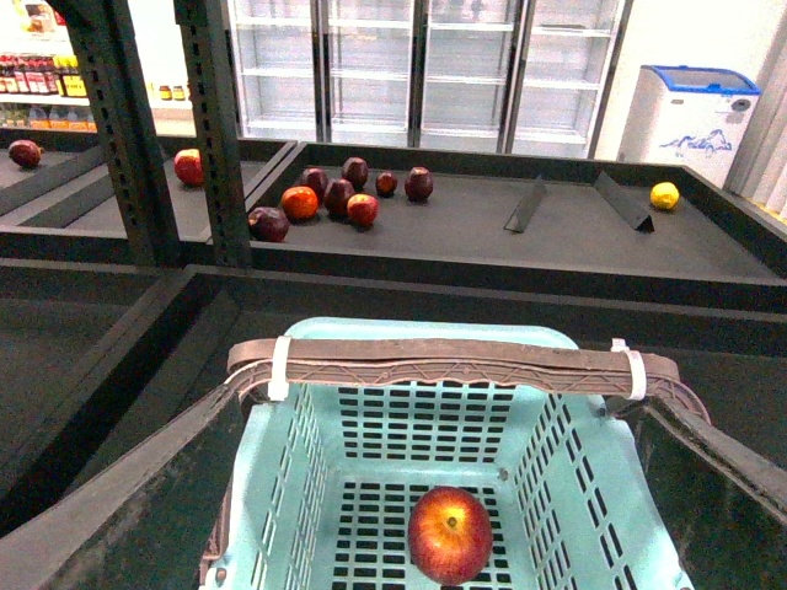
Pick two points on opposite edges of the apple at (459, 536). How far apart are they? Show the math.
Physical size ≈ 7.7 cm
Opposite edges: (410, 536), (492, 536)
Size in the image = 492 − 410 = 82 px
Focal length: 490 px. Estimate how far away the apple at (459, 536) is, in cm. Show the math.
Distance from the camera = focal length × physical size ÷ size in the image = 490 × 7.7 ÷ 82 = 46.0 cm
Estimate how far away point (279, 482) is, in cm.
39.0
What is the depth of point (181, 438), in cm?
7.8
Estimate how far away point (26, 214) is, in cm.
120.2
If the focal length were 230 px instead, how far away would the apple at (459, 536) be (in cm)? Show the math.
Distance from the camera = focal length × physical size ÷ size in the image = 230 × 7.7 ÷ 82 = 21.6 cm
